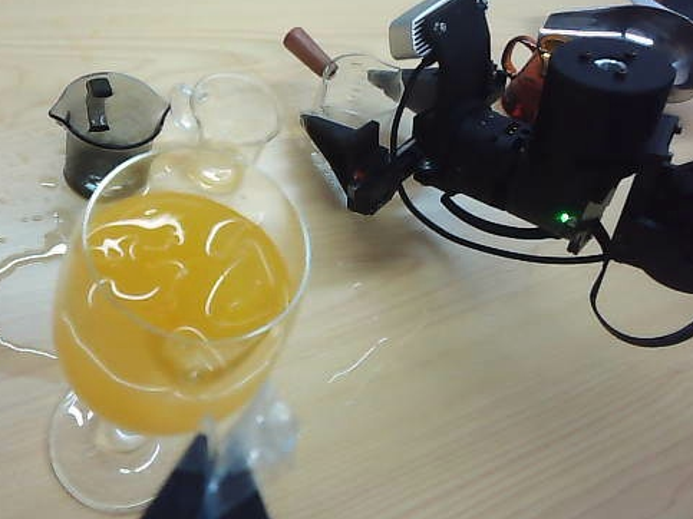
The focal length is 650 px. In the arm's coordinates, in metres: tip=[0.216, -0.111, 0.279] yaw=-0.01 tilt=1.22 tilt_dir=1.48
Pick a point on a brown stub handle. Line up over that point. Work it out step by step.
Brown stub handle: pixel (299, 42)
Going straight down, the gripper lands: below the picture
Gap right in the picture ≈ 0.066 m
Gap up in the picture ≈ 0.384 m
Picture right, in the arm's axes = (cos(yaw), sin(yaw)) = (cos(-0.01), sin(-0.01)) = (1.000, -0.010)
Picture up, in the arm's axes = (-sin(yaw), cos(yaw)) = (0.010, 1.000)
Move = gap right × picture right + gap up × picture up = 0.066 × (1.000, -0.010) + 0.384 × (0.010, 1.000) = (0.070, 0.383) m
Goal = tip + move = (0.216, -0.111) + (0.070, 0.383) = (0.286, 0.272) m
Length of the move = √(0.070² + 0.383²) = 0.389 m
Lined up before the move (within 0.02 m)? 0.389 ≥ 0.02, so no
